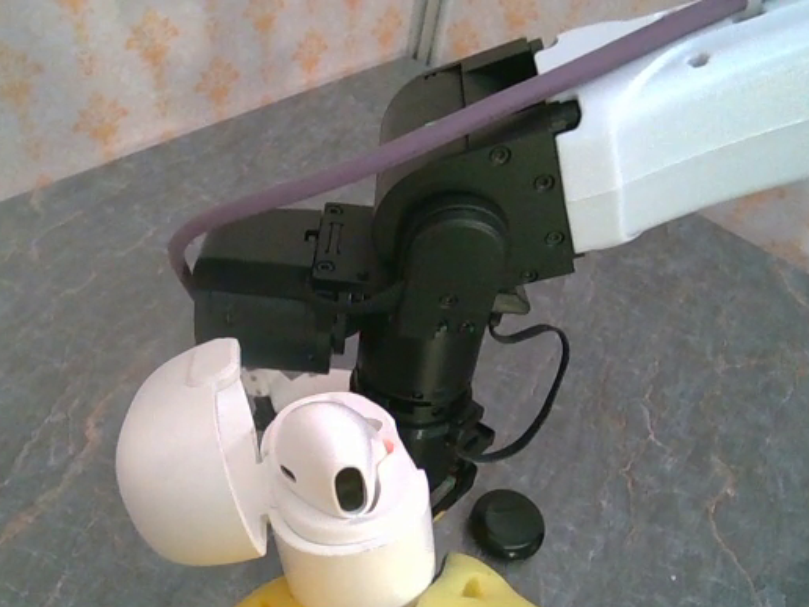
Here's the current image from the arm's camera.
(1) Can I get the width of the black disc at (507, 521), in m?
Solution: Something like 0.05 meters.
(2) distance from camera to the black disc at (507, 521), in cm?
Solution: Looks like 40 centimeters.
